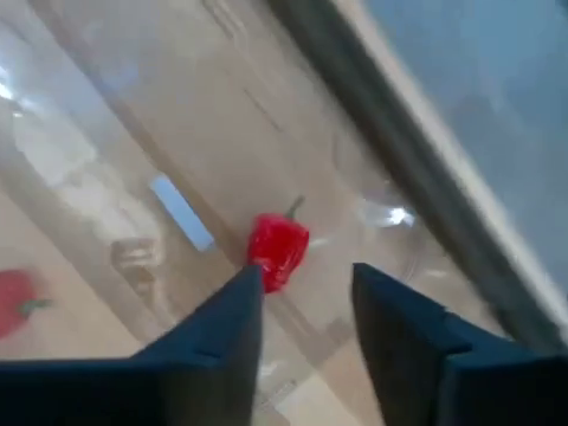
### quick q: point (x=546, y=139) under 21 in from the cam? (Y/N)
Y

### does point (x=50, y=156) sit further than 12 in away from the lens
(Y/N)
N

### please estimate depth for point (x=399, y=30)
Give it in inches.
roughly 8.4 in

